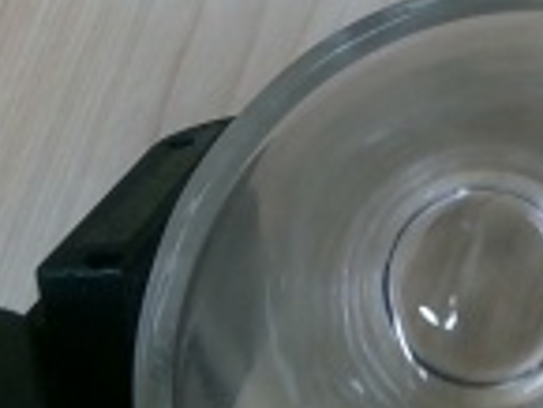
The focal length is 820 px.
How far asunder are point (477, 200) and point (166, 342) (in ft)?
0.330

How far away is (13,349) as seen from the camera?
71 millimetres

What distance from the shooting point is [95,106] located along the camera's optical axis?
209mm

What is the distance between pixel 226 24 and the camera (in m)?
0.202

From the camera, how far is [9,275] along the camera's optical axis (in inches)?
8.33

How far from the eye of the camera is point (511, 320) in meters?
0.162

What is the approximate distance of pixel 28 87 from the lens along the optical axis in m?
0.213

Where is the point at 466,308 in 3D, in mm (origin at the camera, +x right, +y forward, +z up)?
(40, 164, -22)

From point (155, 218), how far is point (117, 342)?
0.49 inches

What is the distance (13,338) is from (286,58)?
5.36 inches

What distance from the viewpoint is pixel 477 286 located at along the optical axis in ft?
0.537

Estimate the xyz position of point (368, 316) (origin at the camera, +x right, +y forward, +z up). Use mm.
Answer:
(20, 165, -23)

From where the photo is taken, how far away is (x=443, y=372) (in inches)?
6.47

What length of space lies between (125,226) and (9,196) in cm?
14.0

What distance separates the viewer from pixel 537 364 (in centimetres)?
16.0

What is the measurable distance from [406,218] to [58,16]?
10.5 cm

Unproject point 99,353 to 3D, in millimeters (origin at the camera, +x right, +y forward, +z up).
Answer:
(-14, 77, -13)
